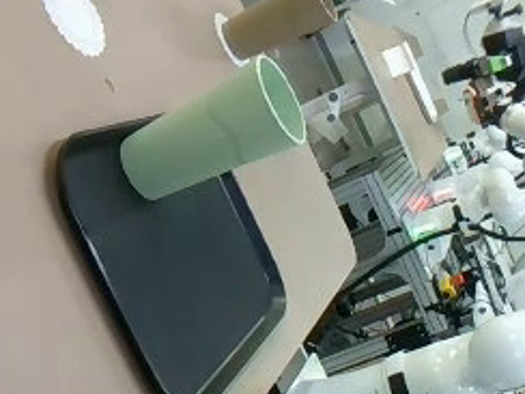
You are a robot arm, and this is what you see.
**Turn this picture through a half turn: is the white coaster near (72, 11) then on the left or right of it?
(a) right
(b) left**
(a) right

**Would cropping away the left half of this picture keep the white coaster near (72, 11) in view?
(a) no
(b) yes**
(a) no

